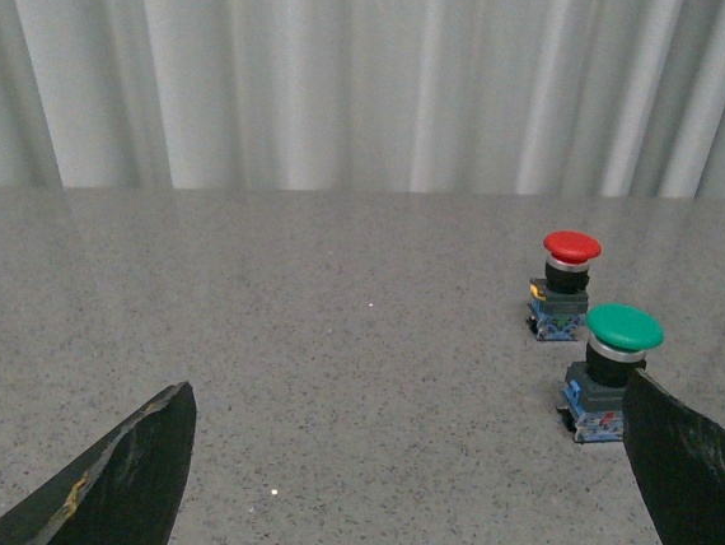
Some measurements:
Operator: Would you say the surface at [613, 289] or the surface at [286, 386] is farther from the camera?
Robot: surface at [613, 289]
Operator: distance from camera to the surface at [333, 339], in centimetres?
Robot: 38.6
Operator: what depth is the surface at [202, 17] at
Measure in centimetres.
Robot: 61.1
Operator: How far back from the lens is the surface at [485, 212], in centimetres?
Robot: 64.2
Operator: The surface at [487, 380] — depth, in centimetres?
Robot: 34.7
Operator: Estimate the real-world distance between the surface at [485, 212] and the surface at [487, 380]. Measure in centimetres.
Robot: 33.7
Operator: Need depth of the surface at [94, 541] from the camera. Measure in centimetres.
Robot: 6.5
